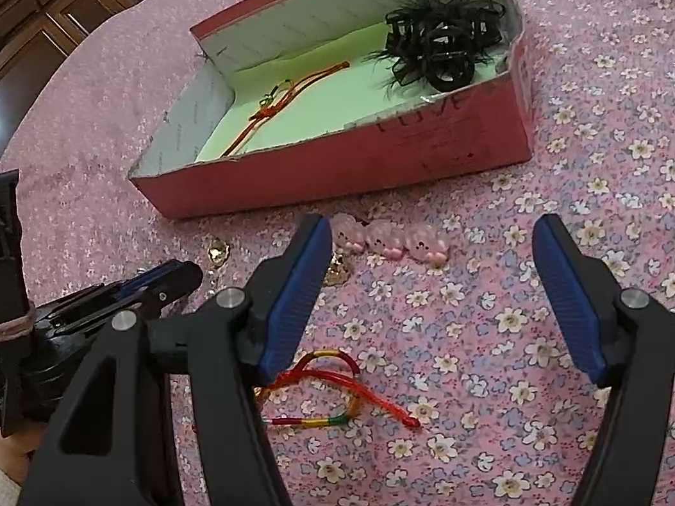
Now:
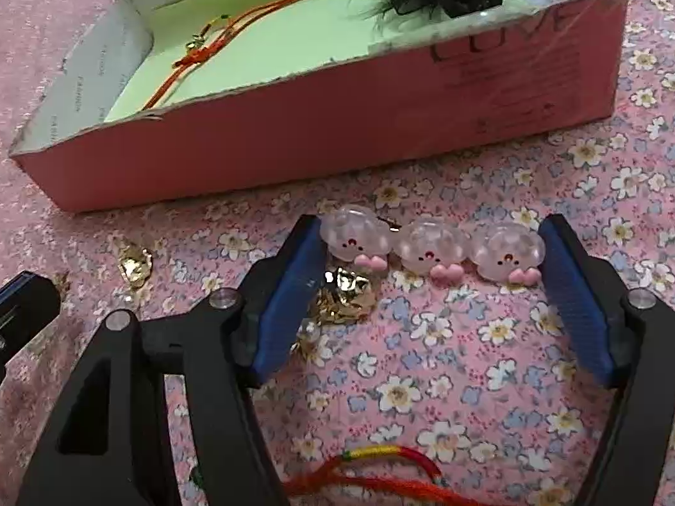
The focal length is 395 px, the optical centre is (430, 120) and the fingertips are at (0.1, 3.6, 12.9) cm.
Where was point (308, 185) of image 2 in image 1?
[330, 203]
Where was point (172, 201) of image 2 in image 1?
[245, 212]
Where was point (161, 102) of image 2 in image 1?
[239, 147]
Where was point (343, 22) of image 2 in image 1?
[369, 88]
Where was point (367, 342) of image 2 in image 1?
[345, 297]
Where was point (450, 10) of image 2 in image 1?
[433, 81]
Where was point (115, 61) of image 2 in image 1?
[205, 112]
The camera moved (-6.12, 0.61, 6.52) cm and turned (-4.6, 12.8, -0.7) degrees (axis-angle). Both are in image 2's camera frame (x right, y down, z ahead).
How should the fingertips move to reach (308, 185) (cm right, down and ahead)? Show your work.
Same point in image 1: (330, 203)
Lens distortion: small
Corrected for the turn = (330, 203) rotated by (4.6, -12.8, 0.7) degrees = (230, 174)
Disparity in x = 230 - 308 = -78 px
Pixels from centre = 230 - 430 = -200 px
Depth = (focal length · move right - pixels from centre · move ahead) / disparity = (395 · (-6.12) - (-200) · 6.52) / (-78) = (-2417.4 - (-1304)) / (-78) = -1113.4 / (-78) = 14.3 cm
Right of the camera ≈ -4.7 cm
Down from the camera ≈ 2.5 cm
From the fingertips = (right, down, depth) - fingertips = (-4.7, 2.5, 14.3) - (0.1, 3.6, 12.9) = (-4.8, -1.1, 1.4) cm
If I closed now, would that point be between the fingertips? no
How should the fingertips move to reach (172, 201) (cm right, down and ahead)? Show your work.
Same point in image 1: (245, 212)
Lens distortion: too large to triangulate
Depth by eye ≈ 13.9 cm
Right of the camera ≈ -11.0 cm
Down from the camera ≈ 3.4 cm
From the fingertips = (right, down, depth) - fingertips = (-11.0, 3.4, 13.9) - (0.1, 3.6, 12.9) = (-11.1, -0.2, 1.0) cm
If I closed now, would that point be between the fingertips? no
